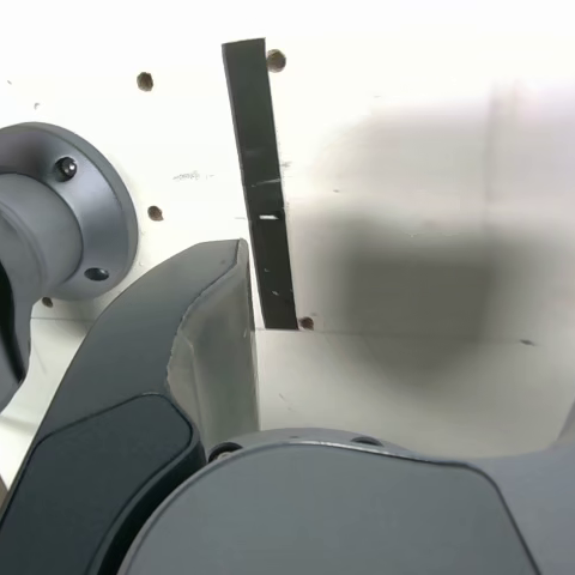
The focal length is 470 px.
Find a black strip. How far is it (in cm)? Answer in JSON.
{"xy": [250, 104], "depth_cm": 21.4}
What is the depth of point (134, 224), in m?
0.260
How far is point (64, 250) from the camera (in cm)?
23.8
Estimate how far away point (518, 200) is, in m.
0.203
